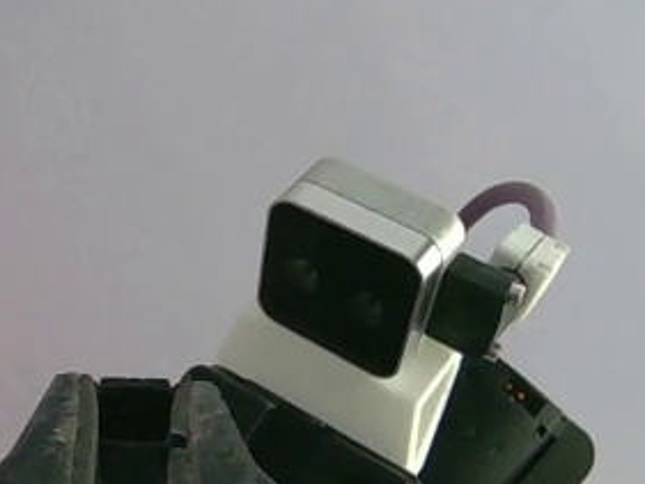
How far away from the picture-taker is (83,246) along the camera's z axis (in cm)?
71.4

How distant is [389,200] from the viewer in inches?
9.65

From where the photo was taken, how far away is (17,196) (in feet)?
2.346

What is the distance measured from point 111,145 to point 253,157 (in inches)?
4.19

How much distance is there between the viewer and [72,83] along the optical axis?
0.736m

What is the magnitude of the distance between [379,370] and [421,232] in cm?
3.6

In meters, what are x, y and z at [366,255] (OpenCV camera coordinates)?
(0.009, 0.003, 0.236)

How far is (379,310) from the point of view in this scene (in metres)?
0.240

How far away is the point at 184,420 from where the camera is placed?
0.407ft

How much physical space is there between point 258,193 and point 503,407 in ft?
1.478

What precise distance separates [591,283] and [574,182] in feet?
0.245

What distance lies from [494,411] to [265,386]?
0.085m

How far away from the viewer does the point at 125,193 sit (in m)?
0.726

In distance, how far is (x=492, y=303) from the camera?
0.785ft

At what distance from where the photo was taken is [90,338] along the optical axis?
0.703 m

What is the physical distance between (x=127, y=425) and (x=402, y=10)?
0.688 m

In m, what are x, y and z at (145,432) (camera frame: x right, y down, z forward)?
(-0.022, 0.024, 0.122)

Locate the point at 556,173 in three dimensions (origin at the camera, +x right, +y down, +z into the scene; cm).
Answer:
(16.6, -4.9, 76.8)
